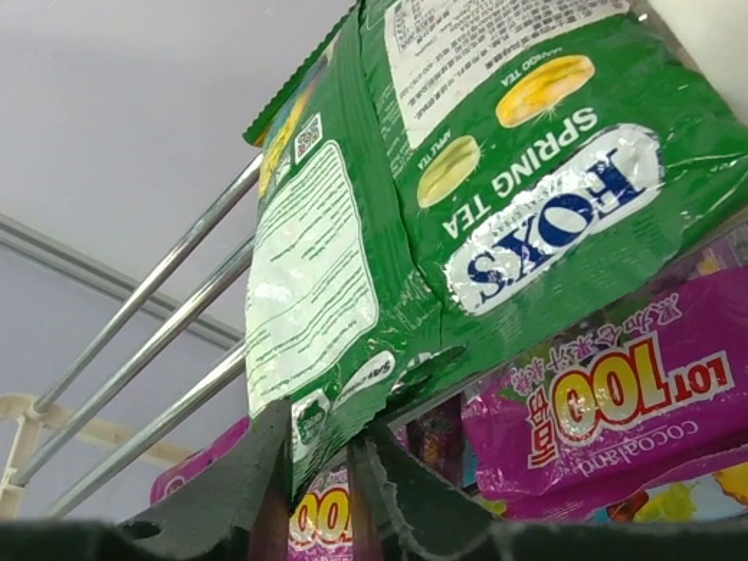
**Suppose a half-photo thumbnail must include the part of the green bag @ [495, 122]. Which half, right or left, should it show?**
right

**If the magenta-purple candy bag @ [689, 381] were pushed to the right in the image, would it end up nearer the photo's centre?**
no

